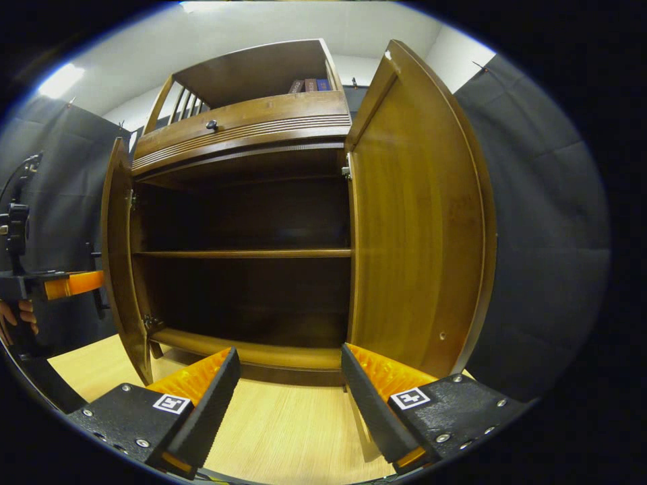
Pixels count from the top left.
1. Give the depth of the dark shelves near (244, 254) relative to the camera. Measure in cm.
That's 38.6 centimeters.
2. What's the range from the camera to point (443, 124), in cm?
It's roughly 9.1 centimeters from the lens.
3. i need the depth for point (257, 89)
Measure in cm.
I'd say 67.2 centimeters.
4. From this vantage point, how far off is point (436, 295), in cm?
Depth: 11.9 centimeters.
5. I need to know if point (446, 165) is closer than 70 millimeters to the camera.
No
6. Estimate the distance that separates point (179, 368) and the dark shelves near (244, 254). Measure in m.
About 0.499 meters, straight-line.
